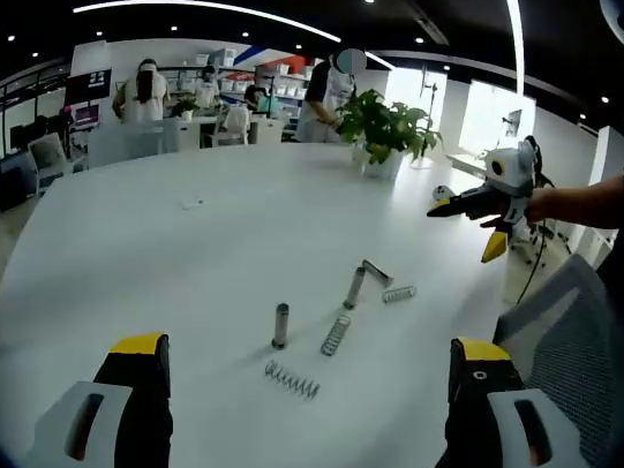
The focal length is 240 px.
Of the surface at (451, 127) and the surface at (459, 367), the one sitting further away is the surface at (451, 127).
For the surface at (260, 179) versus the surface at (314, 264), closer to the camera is the surface at (314, 264).
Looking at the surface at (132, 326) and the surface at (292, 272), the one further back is the surface at (292, 272).
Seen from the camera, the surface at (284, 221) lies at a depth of 18.6 inches.
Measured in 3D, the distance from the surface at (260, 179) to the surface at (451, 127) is 182.9 inches.
